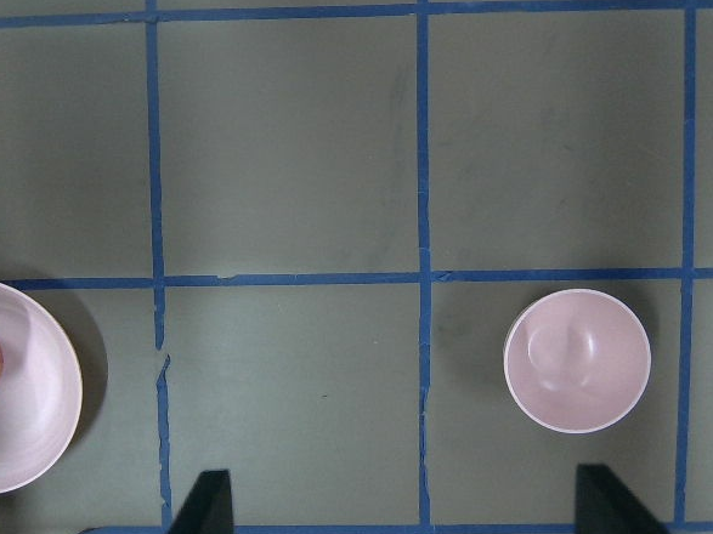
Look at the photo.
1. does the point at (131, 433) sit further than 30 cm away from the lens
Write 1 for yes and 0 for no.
1
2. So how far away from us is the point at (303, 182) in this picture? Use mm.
509 mm
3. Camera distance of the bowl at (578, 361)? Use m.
0.510 m
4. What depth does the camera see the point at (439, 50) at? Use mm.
501 mm
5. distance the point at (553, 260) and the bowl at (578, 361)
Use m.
0.095 m
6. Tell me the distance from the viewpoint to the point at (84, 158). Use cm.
51.2 cm
